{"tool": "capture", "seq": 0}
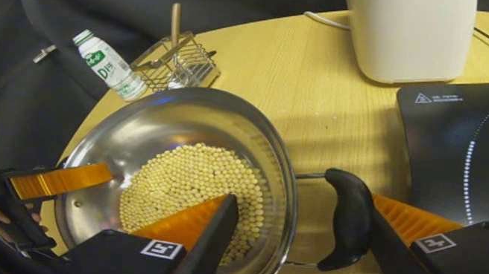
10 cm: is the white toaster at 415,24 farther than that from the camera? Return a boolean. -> true
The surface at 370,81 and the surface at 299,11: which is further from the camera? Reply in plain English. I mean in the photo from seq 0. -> The surface at 299,11.
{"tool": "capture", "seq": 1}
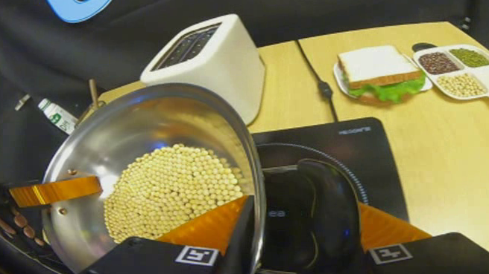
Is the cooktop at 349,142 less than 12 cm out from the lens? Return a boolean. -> false
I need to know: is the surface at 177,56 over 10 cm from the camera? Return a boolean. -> true
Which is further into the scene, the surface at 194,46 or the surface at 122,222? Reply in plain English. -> The surface at 194,46 lies farther out.
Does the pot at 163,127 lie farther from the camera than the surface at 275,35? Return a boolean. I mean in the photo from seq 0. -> false
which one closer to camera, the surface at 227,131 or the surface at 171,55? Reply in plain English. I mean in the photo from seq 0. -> The surface at 227,131 is nearer.
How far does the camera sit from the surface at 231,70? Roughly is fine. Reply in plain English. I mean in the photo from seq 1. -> That's 29 cm.
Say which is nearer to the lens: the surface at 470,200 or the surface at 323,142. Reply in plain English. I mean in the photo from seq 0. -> It looks like the surface at 470,200 is nearer.
